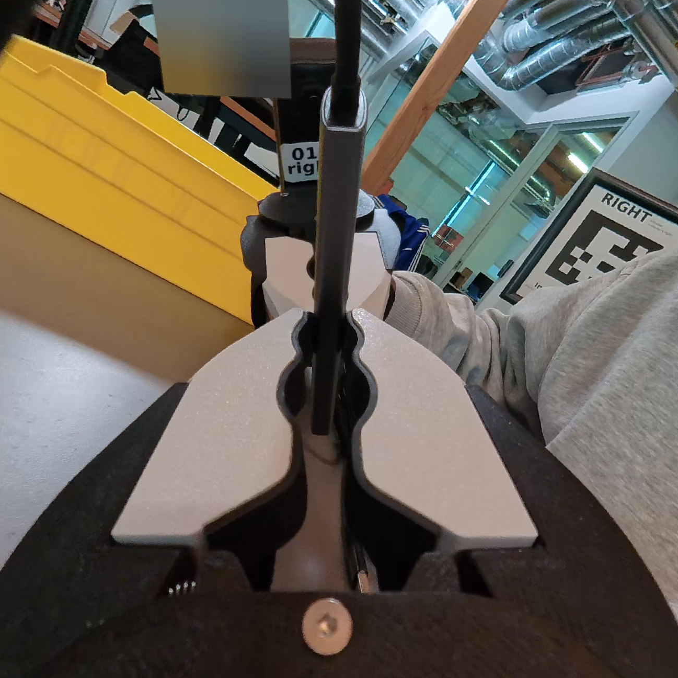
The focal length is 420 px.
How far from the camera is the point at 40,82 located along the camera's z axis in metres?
0.280

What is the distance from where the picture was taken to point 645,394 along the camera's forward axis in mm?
292

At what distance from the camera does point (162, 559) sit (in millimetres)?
60

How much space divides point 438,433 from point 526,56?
4.609m

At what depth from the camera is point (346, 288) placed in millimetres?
118

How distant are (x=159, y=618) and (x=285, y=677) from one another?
17 mm

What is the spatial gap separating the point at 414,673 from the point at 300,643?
0.043 ft

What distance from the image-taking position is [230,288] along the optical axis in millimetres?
375

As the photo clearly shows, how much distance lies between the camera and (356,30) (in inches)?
2.95

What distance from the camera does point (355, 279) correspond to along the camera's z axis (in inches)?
8.22

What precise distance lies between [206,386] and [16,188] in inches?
12.95

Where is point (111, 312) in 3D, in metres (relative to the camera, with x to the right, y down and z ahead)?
(-0.148, -0.017, 0.272)

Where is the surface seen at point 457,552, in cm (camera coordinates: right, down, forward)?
(1.7, 3.2, 6.2)

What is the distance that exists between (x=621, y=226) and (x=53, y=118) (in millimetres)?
956

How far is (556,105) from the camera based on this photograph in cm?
381.2

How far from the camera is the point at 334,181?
0.094 m

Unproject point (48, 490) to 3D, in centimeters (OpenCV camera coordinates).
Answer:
(-10.6, 5.5, 15.1)
